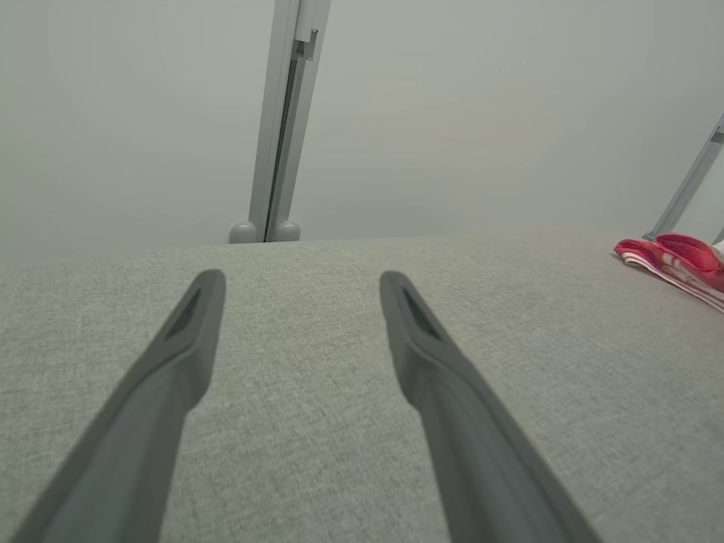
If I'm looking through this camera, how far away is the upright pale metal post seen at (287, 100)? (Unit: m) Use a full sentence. The range from the camera to the upright pale metal post seen at (287, 100) is 0.540 m.
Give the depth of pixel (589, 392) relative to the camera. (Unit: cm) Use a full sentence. The camera sees pixel (589, 392) at a depth of 21.7 cm.
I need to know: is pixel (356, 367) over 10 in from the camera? No
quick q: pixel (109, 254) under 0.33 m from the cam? Yes
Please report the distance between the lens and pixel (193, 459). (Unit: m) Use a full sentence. The camera is separated from pixel (193, 459) by 0.135 m.
